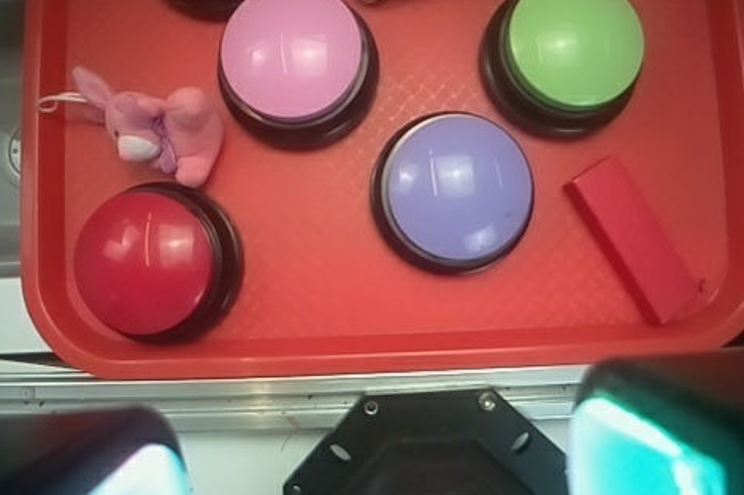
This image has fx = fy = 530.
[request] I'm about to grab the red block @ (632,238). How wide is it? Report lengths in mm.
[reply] 34 mm
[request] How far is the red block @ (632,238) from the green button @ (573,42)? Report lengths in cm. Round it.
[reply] 11 cm
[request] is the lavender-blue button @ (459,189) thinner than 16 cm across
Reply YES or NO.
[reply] YES
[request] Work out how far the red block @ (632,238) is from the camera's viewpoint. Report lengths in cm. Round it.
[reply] 28 cm
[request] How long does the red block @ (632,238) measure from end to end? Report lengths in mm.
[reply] 97 mm
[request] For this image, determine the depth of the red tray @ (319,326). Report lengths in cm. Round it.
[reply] 28 cm
